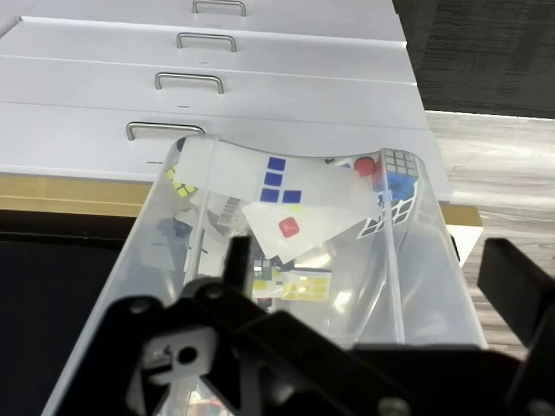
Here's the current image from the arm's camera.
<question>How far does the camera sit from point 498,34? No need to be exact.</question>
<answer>1321 millimetres.</answer>
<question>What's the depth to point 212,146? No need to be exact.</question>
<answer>386 millimetres.</answer>
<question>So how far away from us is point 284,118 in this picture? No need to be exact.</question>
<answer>670 millimetres.</answer>
